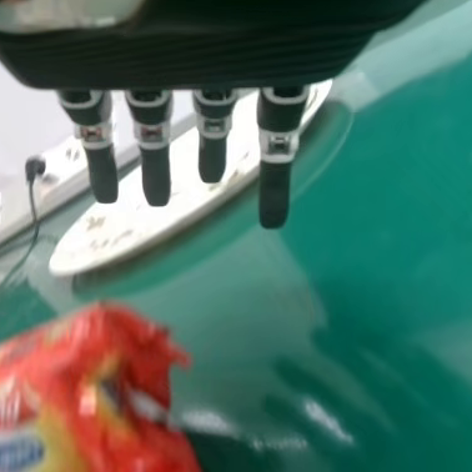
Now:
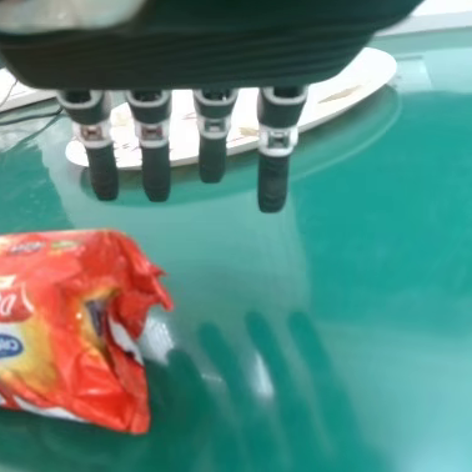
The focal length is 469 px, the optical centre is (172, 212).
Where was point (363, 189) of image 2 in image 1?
[345, 192]
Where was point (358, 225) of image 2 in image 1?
[353, 225]
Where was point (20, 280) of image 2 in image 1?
[21, 378]
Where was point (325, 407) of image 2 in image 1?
[389, 408]
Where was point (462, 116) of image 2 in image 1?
[412, 92]
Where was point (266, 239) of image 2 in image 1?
[268, 273]
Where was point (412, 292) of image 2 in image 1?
[431, 262]
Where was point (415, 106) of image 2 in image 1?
[365, 103]
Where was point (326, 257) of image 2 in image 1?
[333, 266]
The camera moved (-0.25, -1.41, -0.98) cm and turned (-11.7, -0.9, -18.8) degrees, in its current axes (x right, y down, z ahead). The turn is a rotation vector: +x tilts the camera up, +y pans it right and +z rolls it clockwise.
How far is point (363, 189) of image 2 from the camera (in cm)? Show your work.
Same point in image 1: (345, 192)
Lens distortion: too large to triangulate
Estimated depth ≈ 23.1 cm
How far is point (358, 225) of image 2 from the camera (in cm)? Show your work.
Same point in image 1: (353, 225)
Lens distortion: too large to triangulate
Estimated depth ≈ 20.6 cm
